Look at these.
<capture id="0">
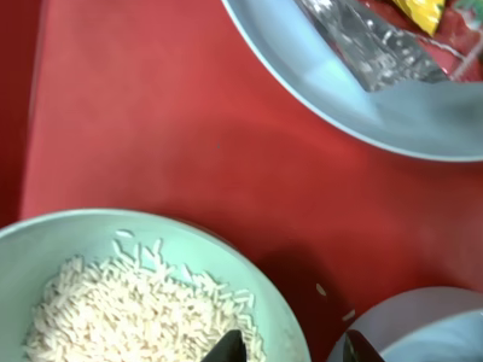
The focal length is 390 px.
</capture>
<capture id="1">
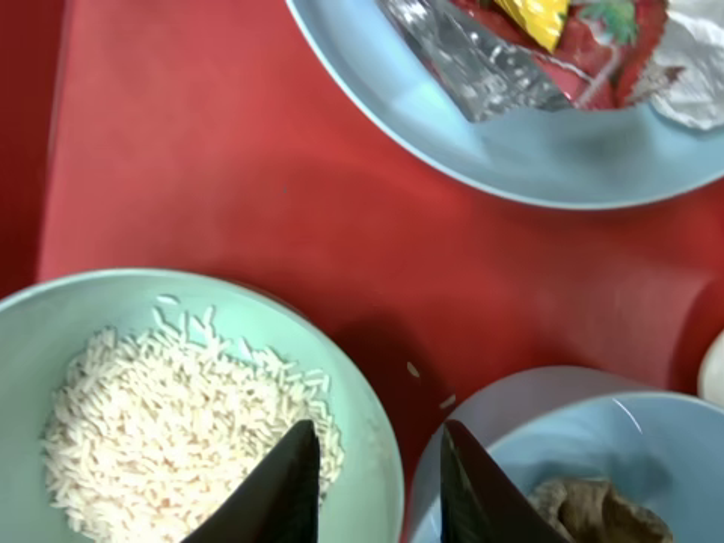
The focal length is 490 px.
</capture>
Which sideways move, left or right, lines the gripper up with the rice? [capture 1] left
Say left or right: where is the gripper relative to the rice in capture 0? right
